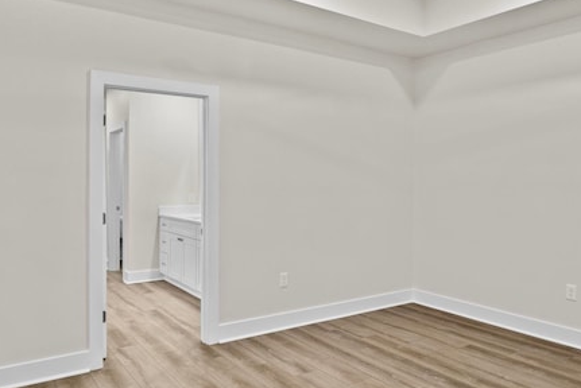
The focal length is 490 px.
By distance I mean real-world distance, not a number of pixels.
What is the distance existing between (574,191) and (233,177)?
276 centimetres

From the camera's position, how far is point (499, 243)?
4.49m

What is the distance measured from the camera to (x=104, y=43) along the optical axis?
338 centimetres

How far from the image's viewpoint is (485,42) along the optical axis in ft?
14.9

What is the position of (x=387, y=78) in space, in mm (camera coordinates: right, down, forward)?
(1005, -1198, 5015)

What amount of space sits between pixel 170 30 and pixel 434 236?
10.7ft

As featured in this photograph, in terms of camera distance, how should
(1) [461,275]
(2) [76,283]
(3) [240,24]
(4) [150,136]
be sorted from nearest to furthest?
(2) [76,283]
(3) [240,24]
(1) [461,275]
(4) [150,136]

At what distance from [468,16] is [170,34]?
2.51 metres

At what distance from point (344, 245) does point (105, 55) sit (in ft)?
8.85

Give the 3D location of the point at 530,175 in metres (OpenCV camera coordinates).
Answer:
(2.08, -0.16, 4.24)

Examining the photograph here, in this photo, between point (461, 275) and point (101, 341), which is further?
point (461, 275)

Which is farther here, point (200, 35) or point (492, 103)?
point (492, 103)

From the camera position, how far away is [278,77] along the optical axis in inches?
167

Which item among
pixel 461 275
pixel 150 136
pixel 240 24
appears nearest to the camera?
pixel 240 24

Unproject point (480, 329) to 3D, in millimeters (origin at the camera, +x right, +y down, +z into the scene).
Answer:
(1672, 1187, 4370)

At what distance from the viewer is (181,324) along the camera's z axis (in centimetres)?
438

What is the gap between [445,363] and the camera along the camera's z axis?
357cm

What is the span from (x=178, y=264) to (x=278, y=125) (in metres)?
2.24

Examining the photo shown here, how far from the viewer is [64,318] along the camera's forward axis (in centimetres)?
329

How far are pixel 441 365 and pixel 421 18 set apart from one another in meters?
3.03

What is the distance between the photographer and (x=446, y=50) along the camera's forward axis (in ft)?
16.1

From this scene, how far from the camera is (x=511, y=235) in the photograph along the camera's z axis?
4.40 metres

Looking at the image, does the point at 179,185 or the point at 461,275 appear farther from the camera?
the point at 179,185
